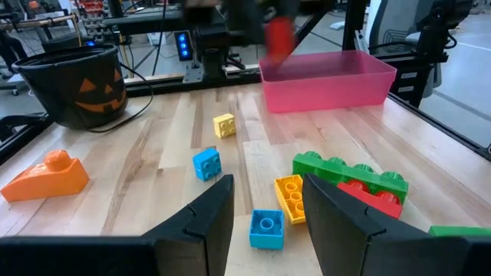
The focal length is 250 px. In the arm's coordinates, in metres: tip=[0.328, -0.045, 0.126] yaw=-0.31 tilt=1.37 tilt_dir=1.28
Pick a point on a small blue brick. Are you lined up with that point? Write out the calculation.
Small blue brick: pixel (266, 231)
Where the gripper would land if lowered vertically: below the picture
Gap right in the picture ~ -0.003 m
Gap up in the picture ~ 0.071 m
Picture right, in the arm's axes = (cos(yaw), sin(yaw)) = (cos(-0.31), sin(-0.31)) = (0.952, -0.305)
Picture up, in the arm's axes = (-sin(yaw), cos(yaw)) = (0.305, 0.952)
Move = gap right * picture right + gap up * picture up = -0.003 * (0.952, -0.305) + 0.071 * (0.305, 0.952) = (0.019, 0.069) m
Goal = tip + move = (0.328, -0.045) + (0.019, 0.069) = (0.347, 0.024) m
Length of the move = sqrt(0.019**2 + 0.069**2) = 0.072 m
Lined up (within 0.02 m)? 0.072 >= 0.02, so no
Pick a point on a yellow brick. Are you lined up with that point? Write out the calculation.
Yellow brick: pixel (224, 122)
Where the gripper would land if lowered vertically: below the picture
Gap right in the picture ~ -0.060 m
Gap up in the picture ~ 0.290 m
Picture right, in the arm's axes = (cos(yaw), sin(yaw)) = (cos(-0.31), sin(-0.31)) = (0.952, -0.305)
Picture up, in the arm's axes = (-sin(yaw), cos(yaw)) = (0.305, 0.952)
Move = gap right * picture right + gap up * picture up = -0.060 * (0.952, -0.305) + 0.290 * (0.305, 0.952) = (0.031, 0.294) m
Goal = tip + move = (0.328, -0.045) + (0.031, 0.294) = (0.359, 0.249) m
Length of the move = sqrt(0.031**2 + 0.294**2) = 0.296 m
Lined up (within 0.02 m)? 0.296 >= 0.02, so no
